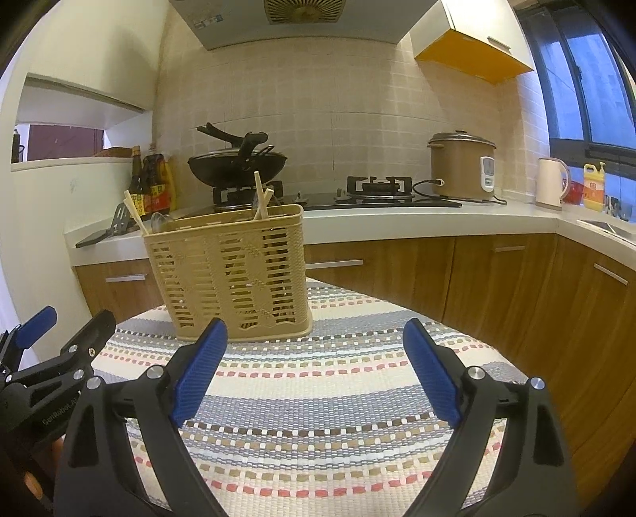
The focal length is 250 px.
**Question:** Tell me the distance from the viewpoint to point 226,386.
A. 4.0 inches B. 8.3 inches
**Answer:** B

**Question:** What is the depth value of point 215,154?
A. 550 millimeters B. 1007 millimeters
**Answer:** A

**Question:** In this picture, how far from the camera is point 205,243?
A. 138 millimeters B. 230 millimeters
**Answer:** B

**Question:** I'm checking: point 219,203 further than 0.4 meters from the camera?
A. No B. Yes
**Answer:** B

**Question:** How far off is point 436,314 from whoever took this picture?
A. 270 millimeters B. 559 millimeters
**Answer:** B

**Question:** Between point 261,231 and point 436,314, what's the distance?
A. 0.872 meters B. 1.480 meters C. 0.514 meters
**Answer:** C

